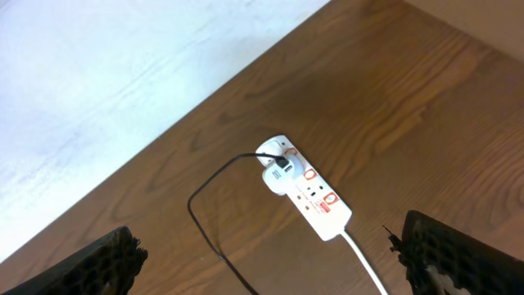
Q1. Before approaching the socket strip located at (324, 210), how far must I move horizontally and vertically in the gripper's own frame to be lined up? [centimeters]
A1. 10 right and 20 down

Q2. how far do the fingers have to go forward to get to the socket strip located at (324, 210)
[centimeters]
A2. 28

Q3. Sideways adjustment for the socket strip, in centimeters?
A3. 10 right

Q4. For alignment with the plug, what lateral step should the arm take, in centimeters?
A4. 4 right

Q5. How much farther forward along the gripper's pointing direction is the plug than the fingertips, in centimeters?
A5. 32

